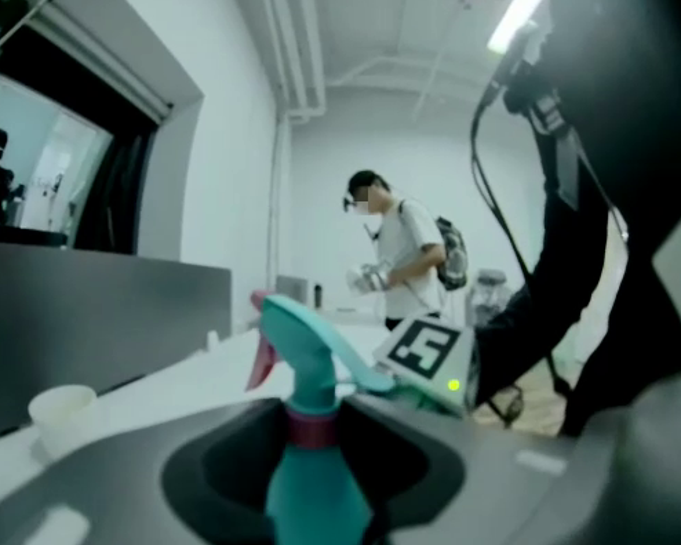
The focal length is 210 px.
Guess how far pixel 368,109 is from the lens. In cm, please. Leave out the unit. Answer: 218.3
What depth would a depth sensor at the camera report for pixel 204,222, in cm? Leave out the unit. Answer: 75.4
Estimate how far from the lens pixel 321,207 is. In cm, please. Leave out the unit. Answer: 211.9
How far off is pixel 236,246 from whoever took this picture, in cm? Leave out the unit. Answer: 107.9
